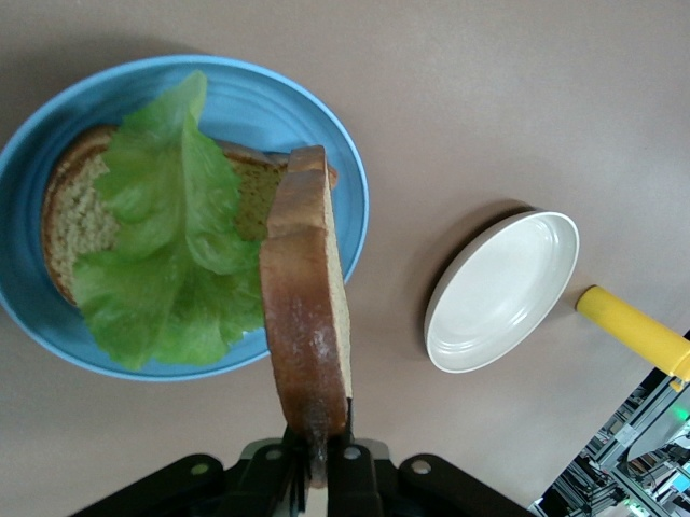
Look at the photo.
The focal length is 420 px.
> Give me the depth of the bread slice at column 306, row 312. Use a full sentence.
Seen from the camera, the bread slice at column 306, row 312 lies at a depth of 11 centimetres.
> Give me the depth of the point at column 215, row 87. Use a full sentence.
Seen from the camera, the point at column 215, row 87 lies at a depth of 21 centimetres.
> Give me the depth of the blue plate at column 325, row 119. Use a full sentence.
Seen from the camera, the blue plate at column 325, row 119 lies at a depth of 23 centimetres.
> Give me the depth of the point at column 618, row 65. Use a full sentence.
Seen from the camera, the point at column 618, row 65 lies at a depth of 36 centimetres.
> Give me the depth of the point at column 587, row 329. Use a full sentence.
Seen from the camera, the point at column 587, row 329 lies at a depth of 66 centimetres.
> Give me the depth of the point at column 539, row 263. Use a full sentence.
Seen from the camera, the point at column 539, row 263 lies at a depth of 46 centimetres.
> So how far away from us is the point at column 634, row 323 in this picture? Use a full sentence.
The point at column 634, row 323 sits 53 centimetres from the camera.
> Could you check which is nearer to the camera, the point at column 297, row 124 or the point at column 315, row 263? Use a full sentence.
Between the point at column 297, row 124 and the point at column 315, row 263, the one closer to the camera is the point at column 315, row 263.
